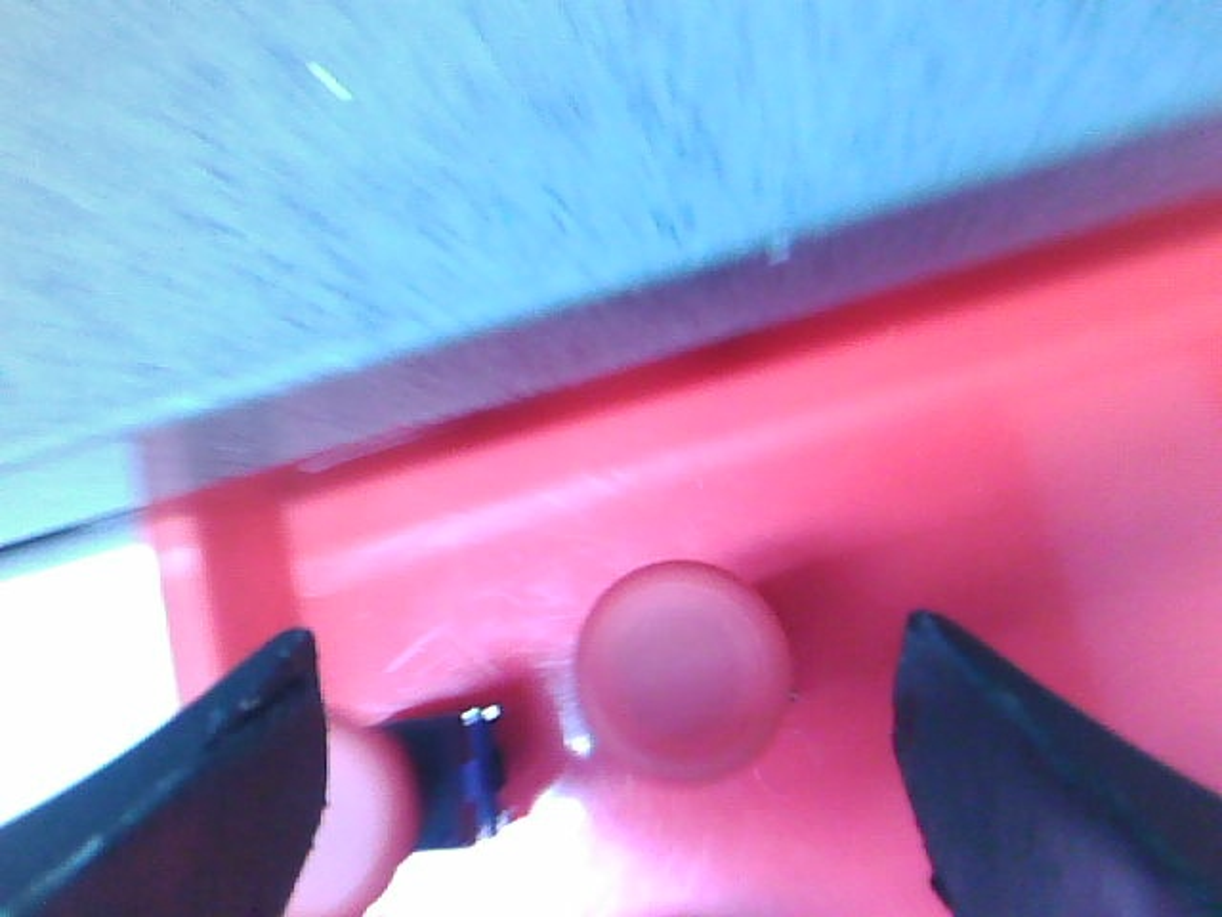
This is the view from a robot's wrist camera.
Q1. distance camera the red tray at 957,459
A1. 23.9cm

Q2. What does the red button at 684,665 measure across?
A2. 3.8cm

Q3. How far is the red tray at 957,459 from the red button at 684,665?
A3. 11.2cm

